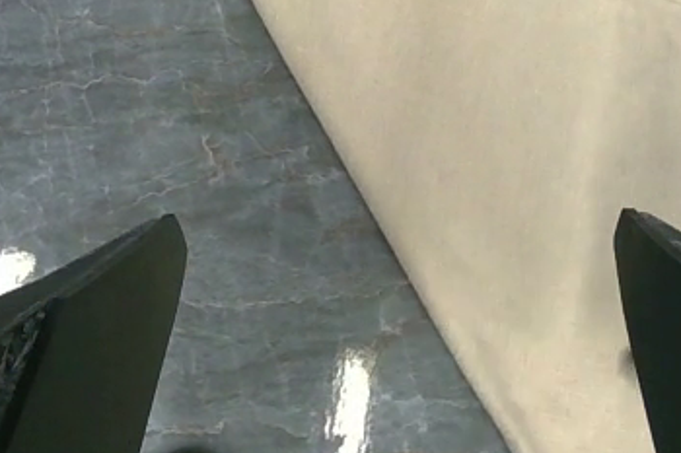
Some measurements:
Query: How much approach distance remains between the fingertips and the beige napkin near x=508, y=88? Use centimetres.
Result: 20.8 cm
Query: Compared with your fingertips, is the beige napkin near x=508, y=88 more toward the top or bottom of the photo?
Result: Top
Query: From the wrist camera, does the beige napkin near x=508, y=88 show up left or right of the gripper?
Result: Right
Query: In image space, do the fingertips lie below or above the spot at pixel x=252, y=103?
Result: Below
